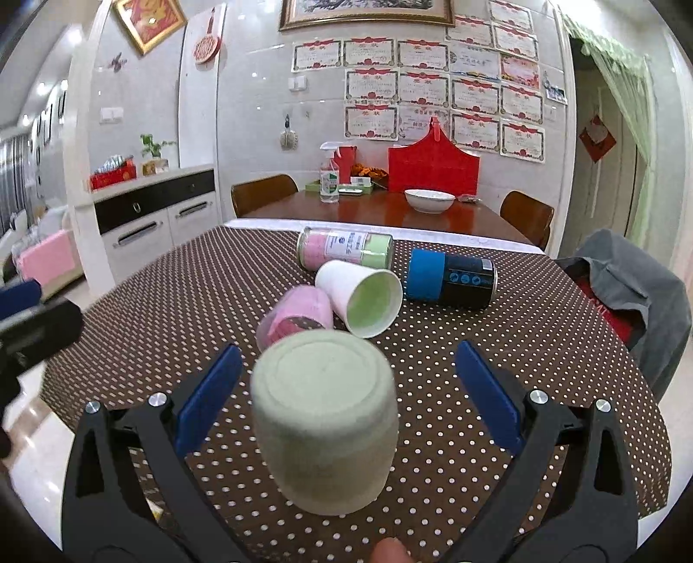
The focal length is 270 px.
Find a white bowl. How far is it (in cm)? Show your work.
Pixel: (424, 200)
Endpoints: (406, 198), (452, 205)
Span in the image = √((452 − 406)² + (205 − 198)²) = 47 px
True span ≈ 14.6 cm
Depth = focal length × true span / span in the image = 270 × 14.6 / 47 = 83.9 cm
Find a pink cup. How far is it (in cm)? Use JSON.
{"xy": [304, 307], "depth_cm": 22.7}
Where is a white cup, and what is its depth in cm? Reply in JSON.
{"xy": [364, 296], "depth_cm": 29.7}
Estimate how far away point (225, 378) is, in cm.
9.5
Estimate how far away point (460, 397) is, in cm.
20.0
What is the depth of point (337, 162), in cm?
90.1
